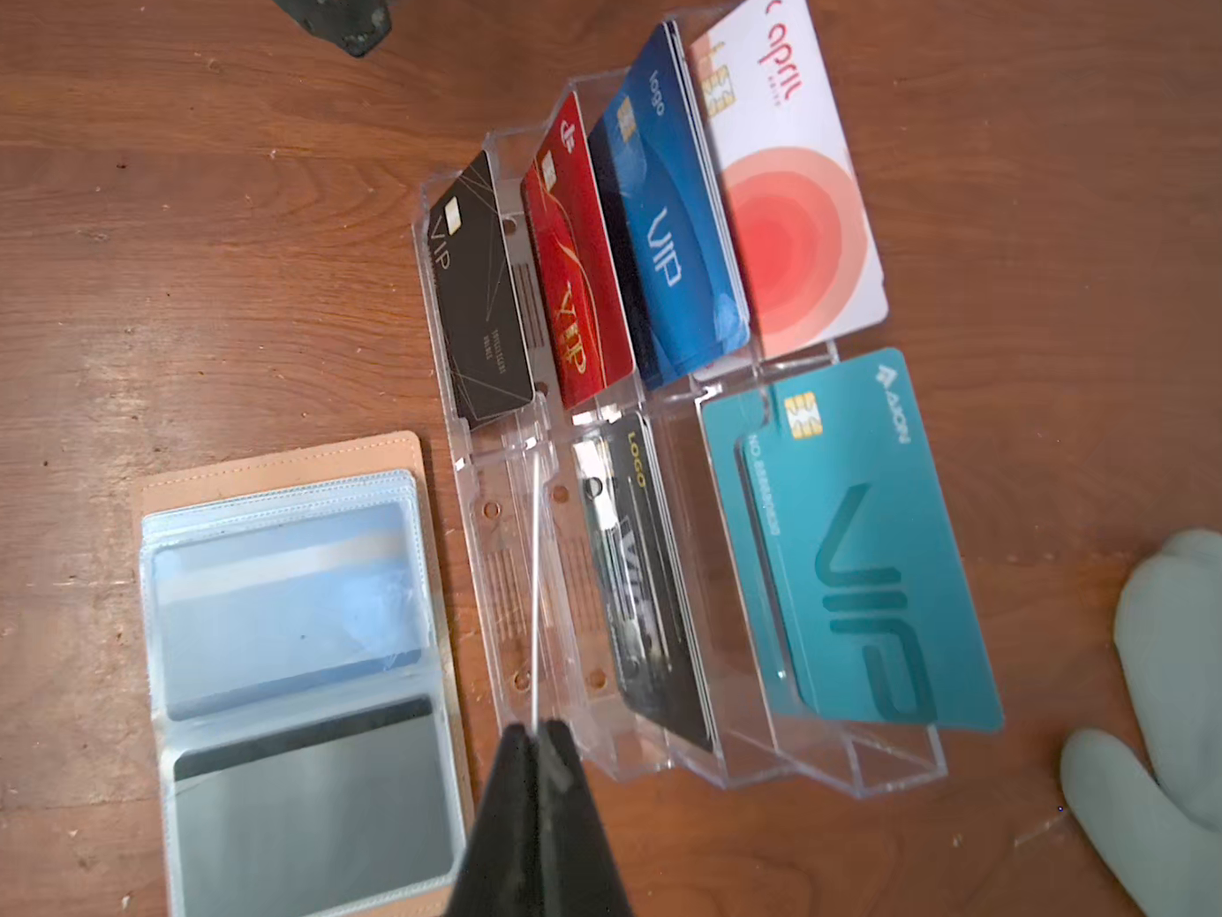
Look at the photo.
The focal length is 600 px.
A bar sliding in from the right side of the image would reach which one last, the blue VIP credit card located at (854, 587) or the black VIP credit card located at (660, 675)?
The black VIP credit card.
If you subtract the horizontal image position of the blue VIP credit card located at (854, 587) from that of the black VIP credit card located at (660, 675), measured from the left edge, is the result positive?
No.
